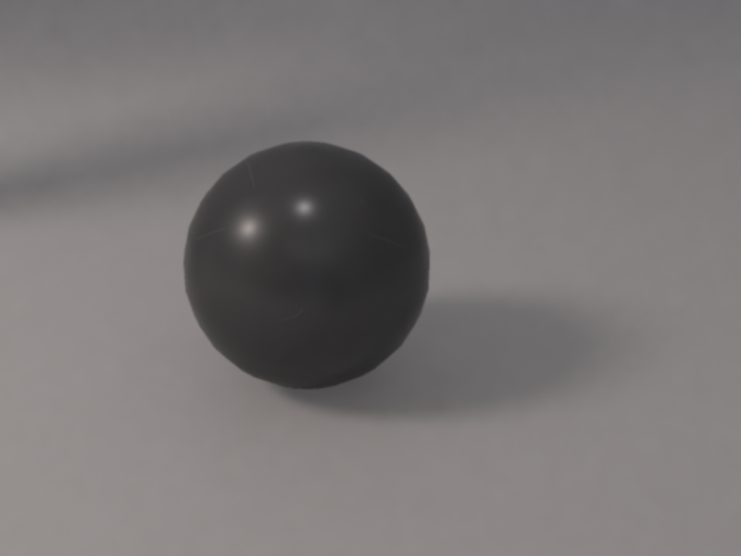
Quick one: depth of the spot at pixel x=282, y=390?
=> 26.1 cm
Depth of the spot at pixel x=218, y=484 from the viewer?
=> 22.3 cm
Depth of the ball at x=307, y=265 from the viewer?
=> 22.3 cm
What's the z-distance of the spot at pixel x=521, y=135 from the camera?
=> 49.7 cm
